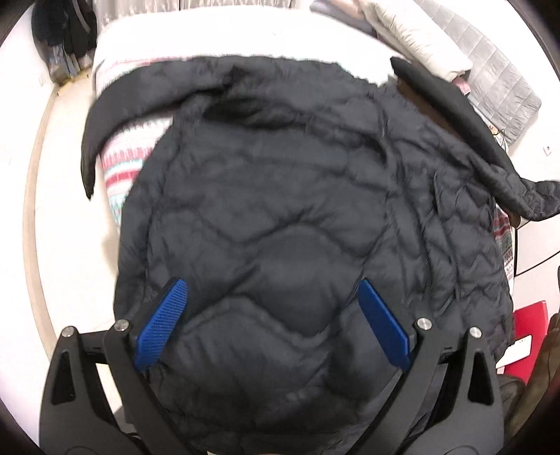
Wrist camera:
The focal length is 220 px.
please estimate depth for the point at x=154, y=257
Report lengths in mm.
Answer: around 130 millimetres
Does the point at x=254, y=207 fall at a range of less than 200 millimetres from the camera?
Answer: yep
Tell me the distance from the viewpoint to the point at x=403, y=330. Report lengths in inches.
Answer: around 2.4 inches
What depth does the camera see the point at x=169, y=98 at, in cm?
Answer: around 18.3 centimetres
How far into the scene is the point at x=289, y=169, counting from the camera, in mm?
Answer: around 171 millimetres
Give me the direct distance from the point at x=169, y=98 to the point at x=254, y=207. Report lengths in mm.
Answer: around 161 millimetres
